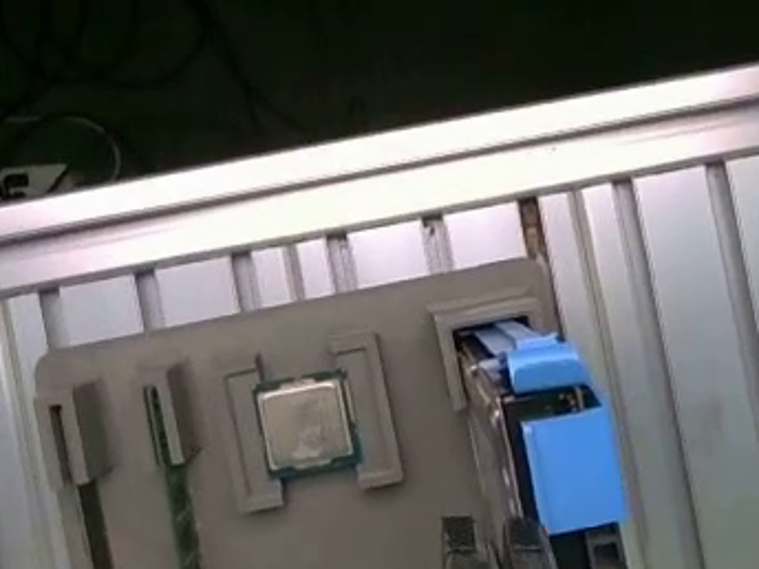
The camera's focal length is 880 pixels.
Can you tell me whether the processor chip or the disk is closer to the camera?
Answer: the disk
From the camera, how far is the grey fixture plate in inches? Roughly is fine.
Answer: approximately 14 inches
